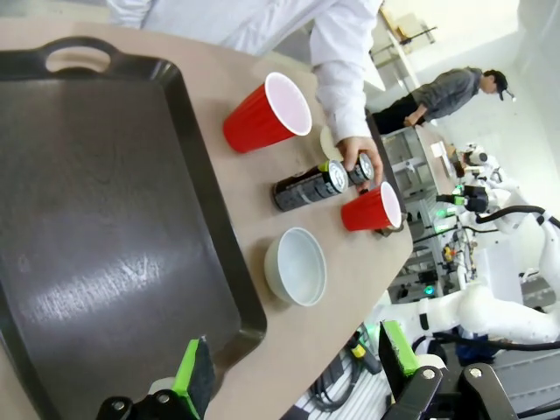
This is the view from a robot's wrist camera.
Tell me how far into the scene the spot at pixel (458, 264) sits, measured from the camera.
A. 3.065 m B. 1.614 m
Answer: B
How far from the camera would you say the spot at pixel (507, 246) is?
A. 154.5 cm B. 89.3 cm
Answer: A
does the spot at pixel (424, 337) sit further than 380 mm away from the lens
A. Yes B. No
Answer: A
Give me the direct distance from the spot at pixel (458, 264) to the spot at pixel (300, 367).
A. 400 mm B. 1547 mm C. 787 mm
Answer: B
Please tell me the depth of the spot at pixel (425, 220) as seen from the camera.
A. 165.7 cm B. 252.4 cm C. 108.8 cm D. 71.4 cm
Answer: A
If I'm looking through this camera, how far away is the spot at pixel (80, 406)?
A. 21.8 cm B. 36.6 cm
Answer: A
